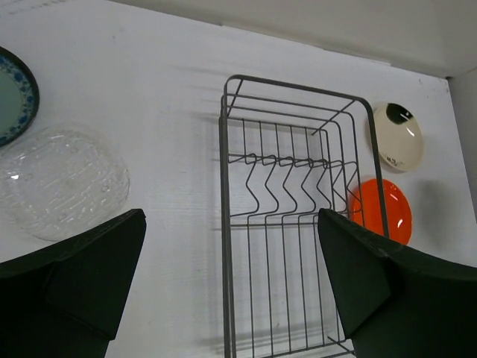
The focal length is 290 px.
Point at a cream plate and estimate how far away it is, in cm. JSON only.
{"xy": [398, 130], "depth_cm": 63.7}
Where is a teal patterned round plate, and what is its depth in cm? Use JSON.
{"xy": [19, 87], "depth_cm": 37.7}
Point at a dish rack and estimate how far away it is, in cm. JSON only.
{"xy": [291, 160], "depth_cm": 52.2}
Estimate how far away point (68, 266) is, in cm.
8.4
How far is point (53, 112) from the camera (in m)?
0.392
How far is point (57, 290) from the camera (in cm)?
7.9
